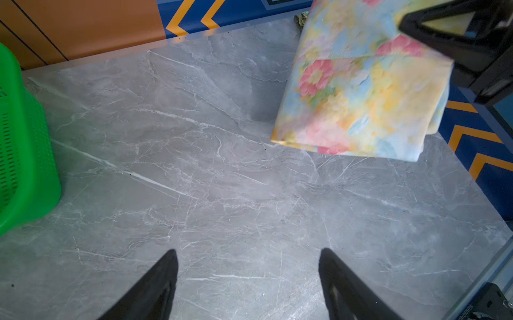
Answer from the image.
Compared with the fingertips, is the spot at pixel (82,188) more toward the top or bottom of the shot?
top
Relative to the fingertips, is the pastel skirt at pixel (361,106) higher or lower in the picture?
higher
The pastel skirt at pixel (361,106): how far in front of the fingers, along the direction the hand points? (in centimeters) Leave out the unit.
14.8
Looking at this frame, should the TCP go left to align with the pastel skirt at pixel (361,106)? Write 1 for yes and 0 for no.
0
